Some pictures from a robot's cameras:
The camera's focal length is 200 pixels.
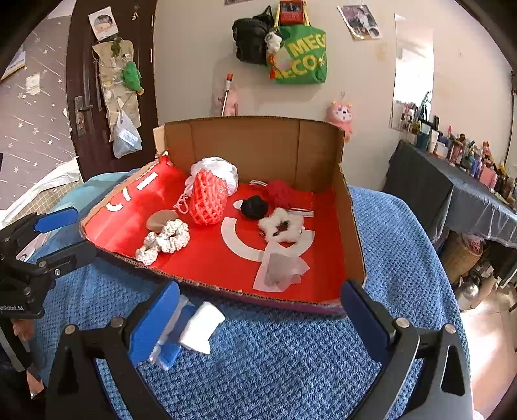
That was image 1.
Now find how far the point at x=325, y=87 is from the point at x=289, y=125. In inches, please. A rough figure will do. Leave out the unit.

38

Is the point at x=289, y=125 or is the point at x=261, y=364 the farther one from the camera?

point at x=289, y=125

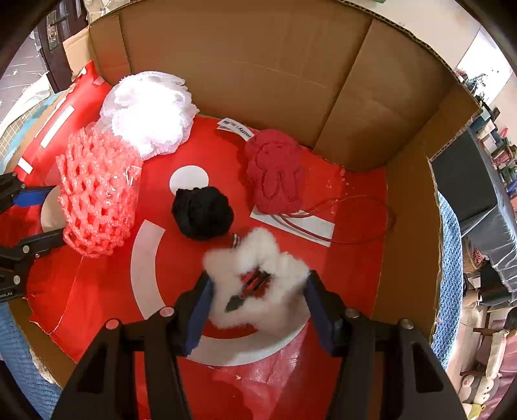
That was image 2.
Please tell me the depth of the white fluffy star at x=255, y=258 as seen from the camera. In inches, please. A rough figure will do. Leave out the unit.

5

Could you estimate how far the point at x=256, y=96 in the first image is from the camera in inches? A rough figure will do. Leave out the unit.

43

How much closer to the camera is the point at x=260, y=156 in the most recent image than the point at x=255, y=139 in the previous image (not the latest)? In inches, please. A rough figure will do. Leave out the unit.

8

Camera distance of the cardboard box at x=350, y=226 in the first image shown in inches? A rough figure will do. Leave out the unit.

8

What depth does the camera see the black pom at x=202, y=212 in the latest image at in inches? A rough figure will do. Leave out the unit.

4

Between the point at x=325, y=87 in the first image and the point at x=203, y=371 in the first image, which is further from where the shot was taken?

point at x=325, y=87 in the first image

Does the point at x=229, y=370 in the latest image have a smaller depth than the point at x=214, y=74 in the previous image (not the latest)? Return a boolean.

true

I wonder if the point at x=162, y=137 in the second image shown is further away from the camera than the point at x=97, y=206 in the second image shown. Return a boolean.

true

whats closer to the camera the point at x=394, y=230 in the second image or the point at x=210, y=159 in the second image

point at x=394, y=230 in the second image

